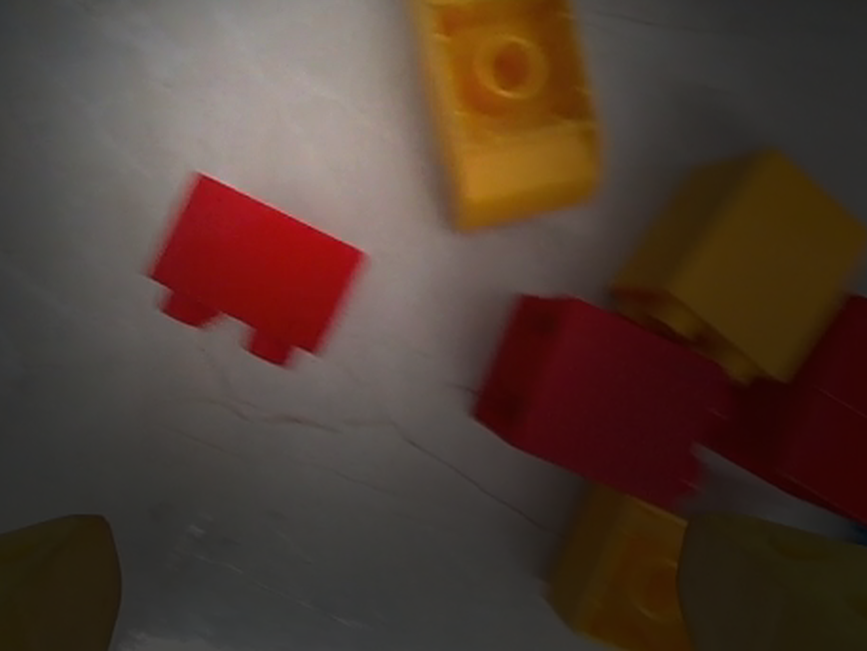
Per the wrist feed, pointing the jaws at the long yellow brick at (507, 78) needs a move up.
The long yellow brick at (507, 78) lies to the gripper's right.
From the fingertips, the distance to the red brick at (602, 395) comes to 69 millimetres.
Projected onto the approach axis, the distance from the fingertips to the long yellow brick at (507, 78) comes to 95 millimetres.
